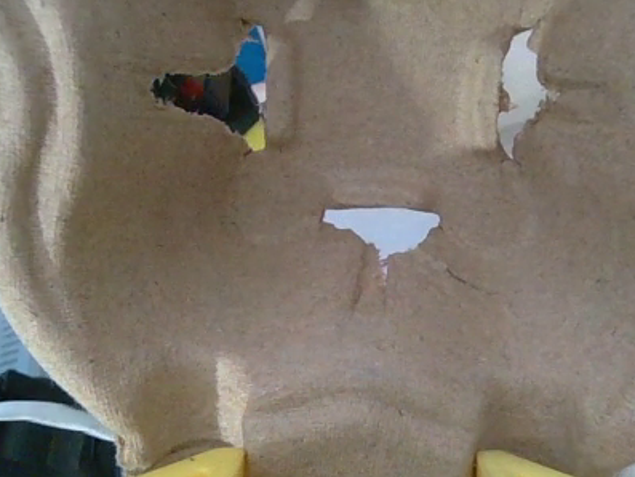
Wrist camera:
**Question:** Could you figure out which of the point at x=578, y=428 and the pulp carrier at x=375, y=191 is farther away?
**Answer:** pulp carrier at x=375, y=191

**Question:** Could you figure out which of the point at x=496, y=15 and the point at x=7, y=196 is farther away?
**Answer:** point at x=496, y=15

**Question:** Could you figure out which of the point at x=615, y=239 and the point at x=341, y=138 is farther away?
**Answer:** point at x=341, y=138

